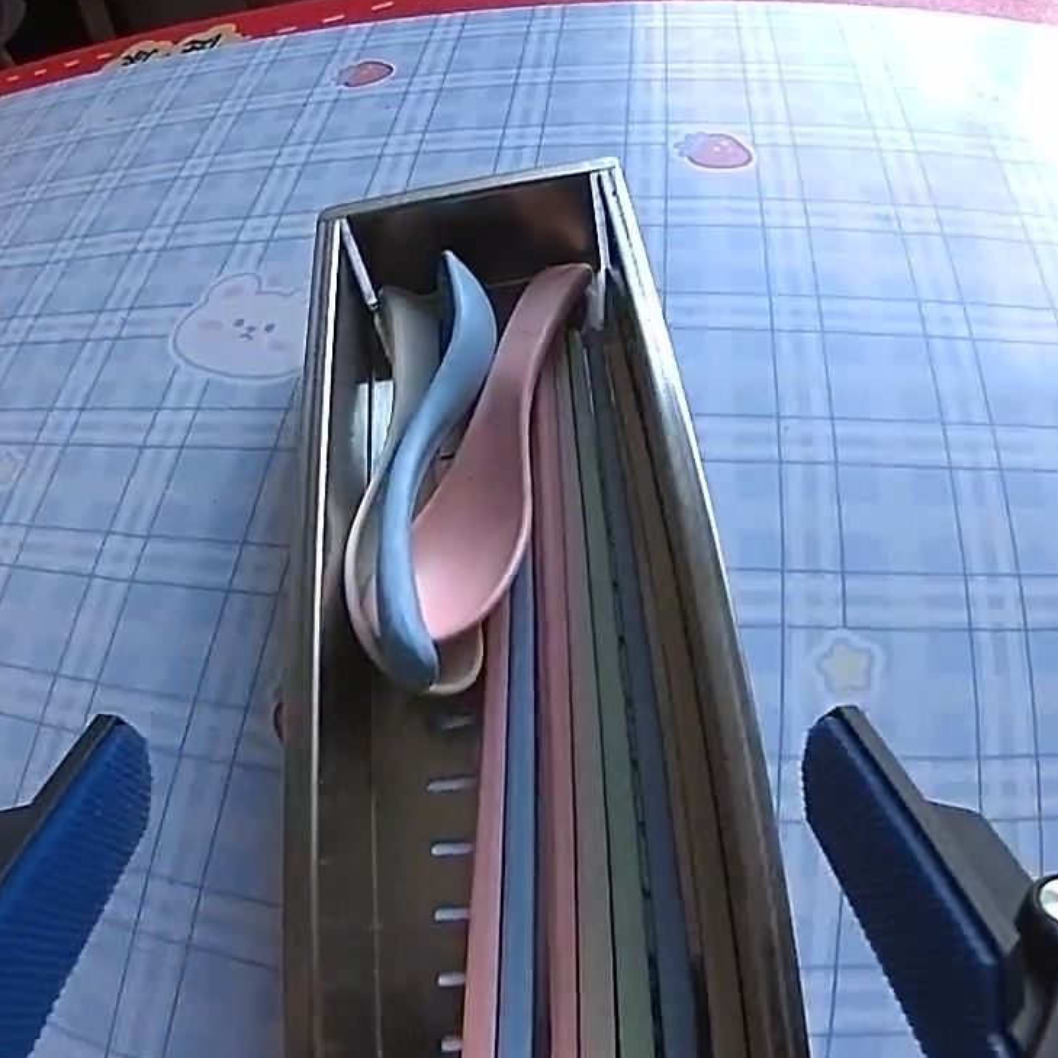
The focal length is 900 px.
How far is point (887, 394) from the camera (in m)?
0.250
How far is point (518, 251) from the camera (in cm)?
28.8
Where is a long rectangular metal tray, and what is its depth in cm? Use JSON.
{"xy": [375, 761], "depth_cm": 21.3}
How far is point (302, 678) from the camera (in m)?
0.190
